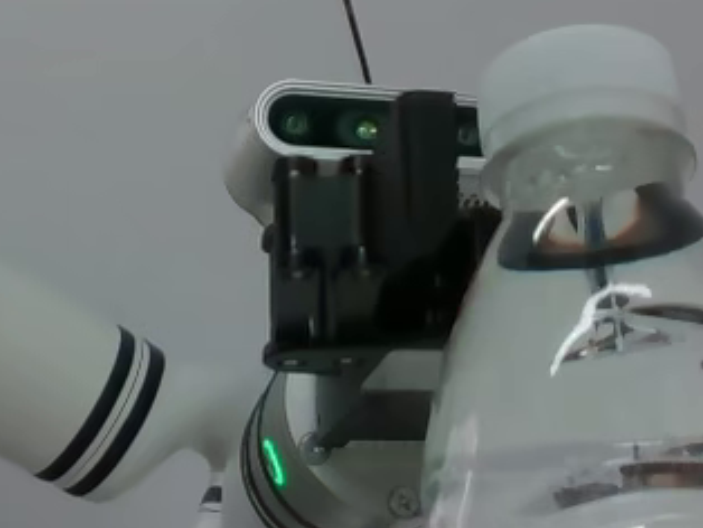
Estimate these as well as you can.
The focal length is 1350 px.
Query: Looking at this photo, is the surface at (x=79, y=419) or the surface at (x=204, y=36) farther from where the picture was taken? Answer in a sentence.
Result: The more distant is the surface at (x=204, y=36).
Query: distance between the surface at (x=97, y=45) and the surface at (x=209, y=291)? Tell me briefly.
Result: Roughly 15.7 cm.
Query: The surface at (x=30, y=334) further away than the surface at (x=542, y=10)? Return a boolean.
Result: False
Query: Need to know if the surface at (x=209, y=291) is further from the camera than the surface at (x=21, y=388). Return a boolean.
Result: True
